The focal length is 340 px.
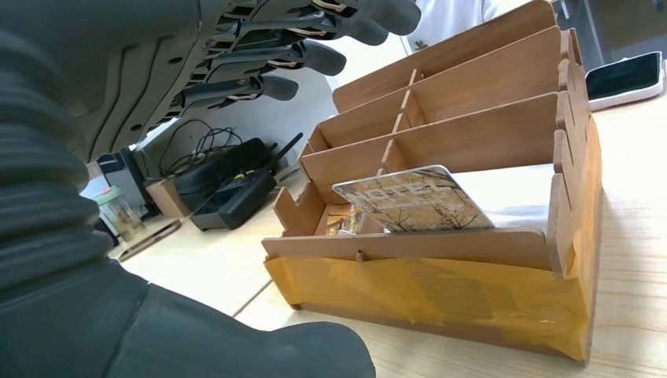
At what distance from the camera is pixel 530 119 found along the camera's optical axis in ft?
0.584

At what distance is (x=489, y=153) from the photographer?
0.201 m

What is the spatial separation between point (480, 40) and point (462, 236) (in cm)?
16.1

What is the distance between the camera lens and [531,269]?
13.5cm

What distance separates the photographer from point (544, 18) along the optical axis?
0.683 feet

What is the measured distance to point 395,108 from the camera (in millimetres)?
272

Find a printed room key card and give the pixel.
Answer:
[411, 201]

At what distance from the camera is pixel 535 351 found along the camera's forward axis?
157 millimetres

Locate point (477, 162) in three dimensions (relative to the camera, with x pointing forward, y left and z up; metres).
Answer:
(0.208, -0.088, 0.018)

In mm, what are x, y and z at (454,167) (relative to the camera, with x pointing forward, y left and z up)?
(219, -76, 16)

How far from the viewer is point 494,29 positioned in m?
0.228

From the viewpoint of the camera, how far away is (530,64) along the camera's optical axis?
207 mm

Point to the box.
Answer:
[472, 292]
